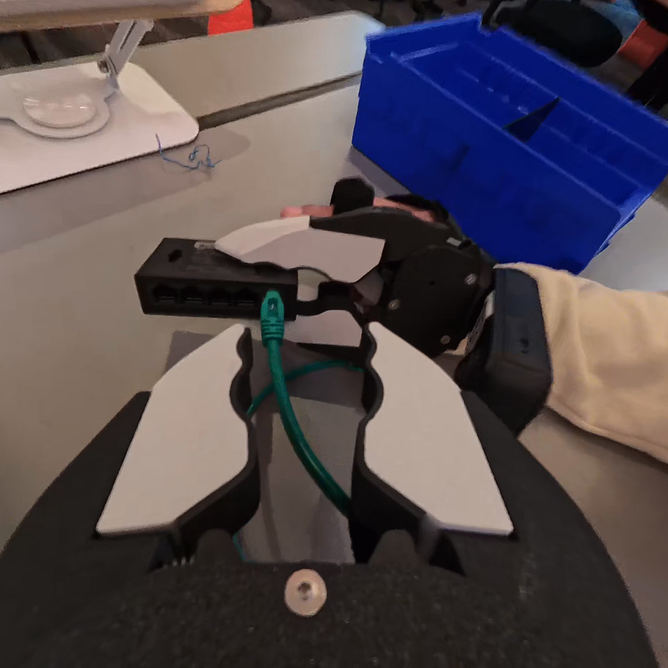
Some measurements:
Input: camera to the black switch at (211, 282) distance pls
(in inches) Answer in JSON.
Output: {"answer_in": 7.0}
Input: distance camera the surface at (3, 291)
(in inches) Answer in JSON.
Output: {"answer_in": 9.3}
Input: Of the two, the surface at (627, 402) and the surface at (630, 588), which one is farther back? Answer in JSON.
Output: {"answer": "surface at (627, 402)"}
